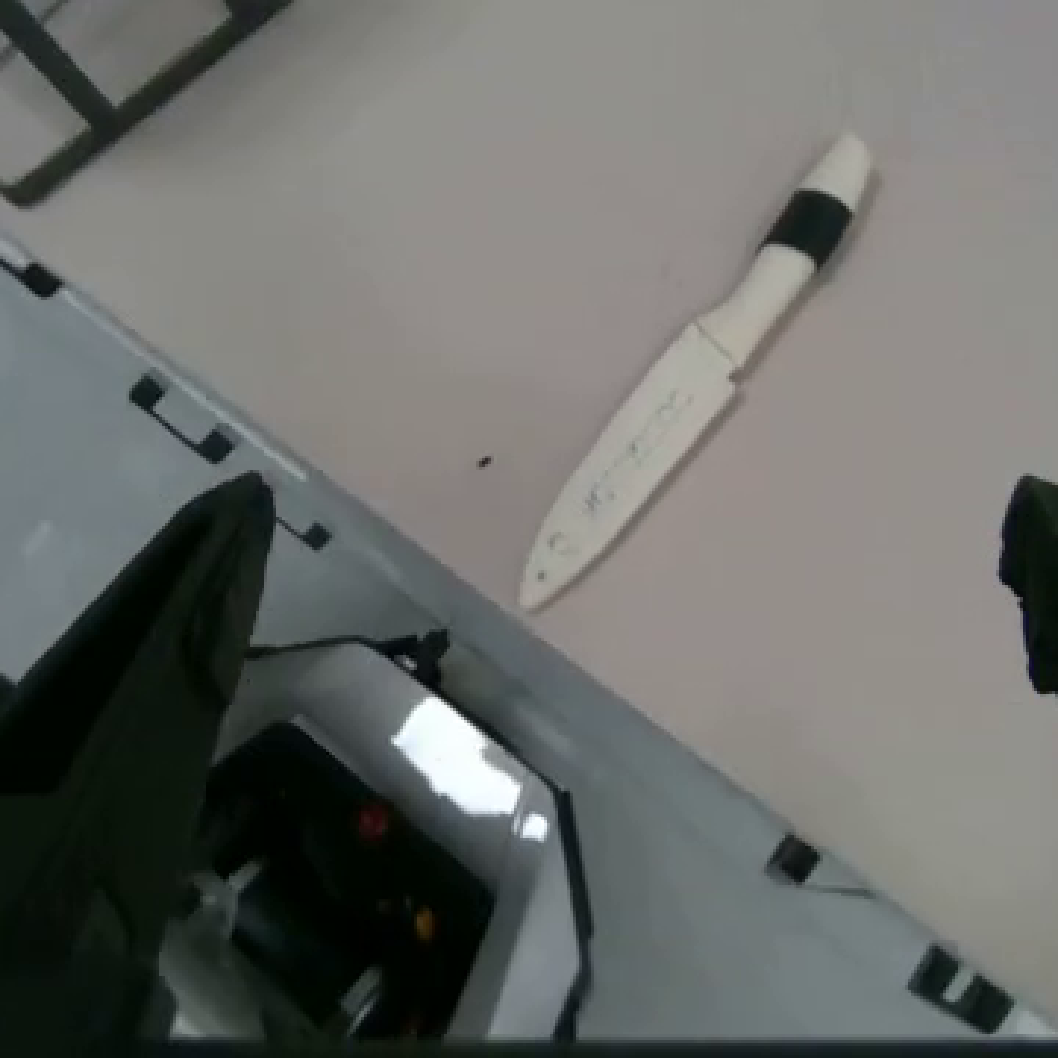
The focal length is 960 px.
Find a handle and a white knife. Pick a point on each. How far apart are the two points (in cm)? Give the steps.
Handle: pixel (821, 210), depth: about 29.7 cm
White knife: pixel (677, 401), depth: about 29.7 cm
Gap across the image: about 7.5 cm
Depth gap = 29.7 - 29.7 = 0.0 cm
Total distance = sqrt(gap across the image^2 + depth gap^2) = sqrt(7.5^2 + 0.0^2) = 7.5 cm
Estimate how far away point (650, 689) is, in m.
0.276
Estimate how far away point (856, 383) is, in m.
0.290
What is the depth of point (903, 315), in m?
0.294
